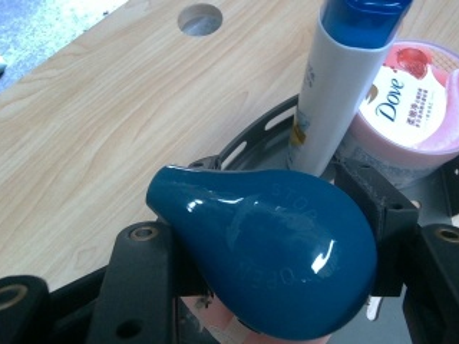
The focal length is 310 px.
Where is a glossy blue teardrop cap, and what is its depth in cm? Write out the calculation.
Pixel: (273, 232)
Edge pixels: (187, 251), (377, 258)
Apparent span = sqrt((377 - 187)^2 + (258 - 251)^2) = 190 px
Actual span: about 4.7 cm
Distance = focal length * actual span / apparent span = 310 * 4.7 / 190 = 7.7 cm
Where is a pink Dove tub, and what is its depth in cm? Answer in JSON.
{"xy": [420, 121], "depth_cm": 20.4}
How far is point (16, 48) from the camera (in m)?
1.153
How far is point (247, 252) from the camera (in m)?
0.072
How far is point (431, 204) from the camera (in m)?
0.254
